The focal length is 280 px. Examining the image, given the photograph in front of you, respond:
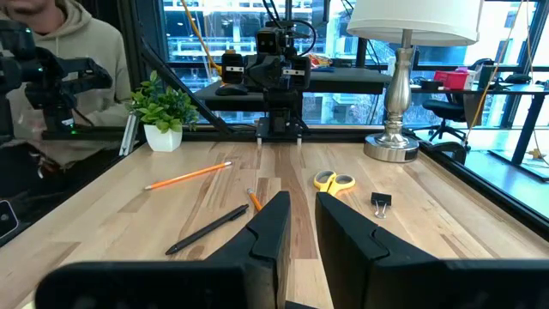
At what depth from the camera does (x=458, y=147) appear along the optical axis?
2.153 feet

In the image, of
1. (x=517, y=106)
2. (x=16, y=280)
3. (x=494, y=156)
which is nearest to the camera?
(x=16, y=280)

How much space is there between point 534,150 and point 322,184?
3811mm

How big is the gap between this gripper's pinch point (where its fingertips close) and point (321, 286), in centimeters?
23.7

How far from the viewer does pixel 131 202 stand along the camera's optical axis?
45.8 centimetres

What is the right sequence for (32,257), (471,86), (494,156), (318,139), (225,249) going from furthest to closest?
(494,156), (471,86), (318,139), (32,257), (225,249)

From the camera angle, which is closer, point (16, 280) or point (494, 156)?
point (16, 280)

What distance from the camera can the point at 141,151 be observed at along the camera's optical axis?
0.672 metres

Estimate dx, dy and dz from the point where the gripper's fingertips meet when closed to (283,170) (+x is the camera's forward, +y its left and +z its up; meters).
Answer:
(0.481, 0.004, -0.011)

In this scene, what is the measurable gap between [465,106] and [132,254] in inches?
134.76

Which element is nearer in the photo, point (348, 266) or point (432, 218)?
point (348, 266)

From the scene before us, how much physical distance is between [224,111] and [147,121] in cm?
47.9

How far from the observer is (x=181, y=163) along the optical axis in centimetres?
61.2

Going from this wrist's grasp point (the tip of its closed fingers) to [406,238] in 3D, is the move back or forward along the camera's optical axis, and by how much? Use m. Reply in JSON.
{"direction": "forward", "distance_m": 0.278}

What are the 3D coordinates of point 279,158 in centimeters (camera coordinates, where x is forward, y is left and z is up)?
(65.1, 0.2, -0.5)

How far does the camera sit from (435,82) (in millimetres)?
2467

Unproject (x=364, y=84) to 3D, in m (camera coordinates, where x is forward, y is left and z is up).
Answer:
(1.059, -0.318, 0.272)

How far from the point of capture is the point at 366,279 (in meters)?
0.062

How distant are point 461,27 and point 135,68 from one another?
0.702 metres

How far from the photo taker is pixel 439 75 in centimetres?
251.0

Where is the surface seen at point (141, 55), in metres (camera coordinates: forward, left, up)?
(0.672, 0.337, 0.244)

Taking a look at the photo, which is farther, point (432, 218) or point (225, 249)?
point (432, 218)

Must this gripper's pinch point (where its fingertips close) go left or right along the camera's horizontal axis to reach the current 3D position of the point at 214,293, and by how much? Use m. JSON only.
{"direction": "left", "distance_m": 0.019}

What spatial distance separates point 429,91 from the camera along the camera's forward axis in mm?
2464

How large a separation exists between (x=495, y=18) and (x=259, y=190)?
4.085 m

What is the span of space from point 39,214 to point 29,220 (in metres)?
0.021

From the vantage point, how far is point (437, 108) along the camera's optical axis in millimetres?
3226
